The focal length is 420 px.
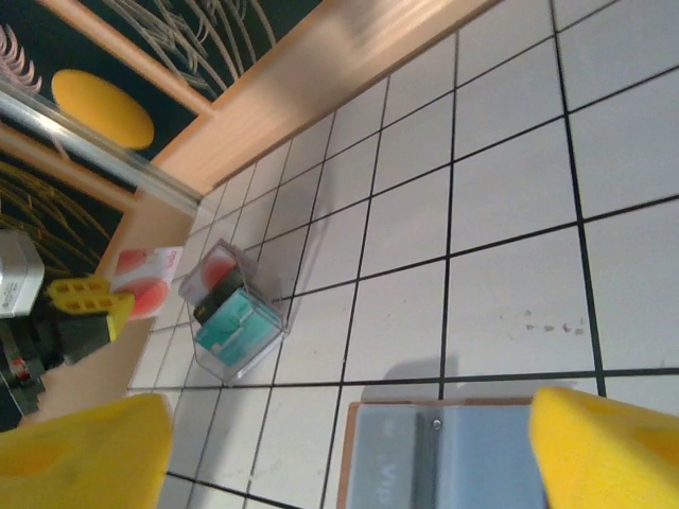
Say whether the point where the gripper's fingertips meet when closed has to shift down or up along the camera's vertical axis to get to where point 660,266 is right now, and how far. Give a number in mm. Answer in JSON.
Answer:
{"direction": "up", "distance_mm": 30}

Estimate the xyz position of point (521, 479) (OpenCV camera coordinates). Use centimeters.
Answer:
(9.9, 12.0, 22.6)

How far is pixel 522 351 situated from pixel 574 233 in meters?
0.085

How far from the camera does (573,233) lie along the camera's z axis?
27.4cm

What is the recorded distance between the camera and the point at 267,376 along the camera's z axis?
0.440 metres

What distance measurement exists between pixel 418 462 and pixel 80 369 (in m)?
0.680

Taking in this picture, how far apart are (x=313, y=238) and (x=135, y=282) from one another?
0.686 ft

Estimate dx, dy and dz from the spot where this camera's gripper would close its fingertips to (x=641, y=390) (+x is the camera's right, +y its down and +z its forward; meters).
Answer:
(0.152, 0.033, 0.118)

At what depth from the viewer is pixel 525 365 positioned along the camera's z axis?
25.8cm

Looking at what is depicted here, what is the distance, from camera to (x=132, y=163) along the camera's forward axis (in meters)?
0.851

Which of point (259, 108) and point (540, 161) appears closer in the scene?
point (540, 161)

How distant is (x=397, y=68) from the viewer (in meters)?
0.555

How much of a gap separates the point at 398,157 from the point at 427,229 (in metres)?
0.115

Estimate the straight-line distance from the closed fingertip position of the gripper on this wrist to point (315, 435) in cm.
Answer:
28.8

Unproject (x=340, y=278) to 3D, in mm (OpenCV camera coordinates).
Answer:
(1, 20, 429)

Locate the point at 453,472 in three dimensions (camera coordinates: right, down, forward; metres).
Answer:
(0.070, 0.130, 0.253)

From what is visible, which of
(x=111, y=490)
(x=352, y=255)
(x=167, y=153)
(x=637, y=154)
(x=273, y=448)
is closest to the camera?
(x=111, y=490)

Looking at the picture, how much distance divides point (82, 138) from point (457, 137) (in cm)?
73.3

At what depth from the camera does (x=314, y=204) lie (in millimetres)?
534

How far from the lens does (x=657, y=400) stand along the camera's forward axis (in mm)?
205

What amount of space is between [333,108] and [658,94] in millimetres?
432

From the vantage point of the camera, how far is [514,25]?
411mm

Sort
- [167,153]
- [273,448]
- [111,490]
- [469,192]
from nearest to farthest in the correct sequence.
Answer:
1. [111,490]
2. [469,192]
3. [273,448]
4. [167,153]

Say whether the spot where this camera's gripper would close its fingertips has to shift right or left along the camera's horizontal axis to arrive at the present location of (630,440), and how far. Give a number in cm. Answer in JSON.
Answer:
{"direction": "right", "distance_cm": 4.4}

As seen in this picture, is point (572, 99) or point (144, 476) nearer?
point (144, 476)

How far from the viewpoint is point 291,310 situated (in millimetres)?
466

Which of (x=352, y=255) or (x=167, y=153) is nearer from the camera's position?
(x=352, y=255)
